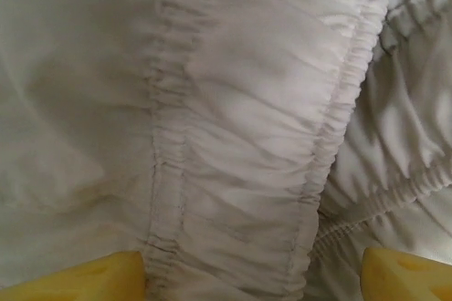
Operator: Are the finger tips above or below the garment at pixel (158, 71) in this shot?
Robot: Below.
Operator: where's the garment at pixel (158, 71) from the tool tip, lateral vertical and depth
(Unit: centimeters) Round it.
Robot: 2 cm left, 5 cm up and 2 cm forward.
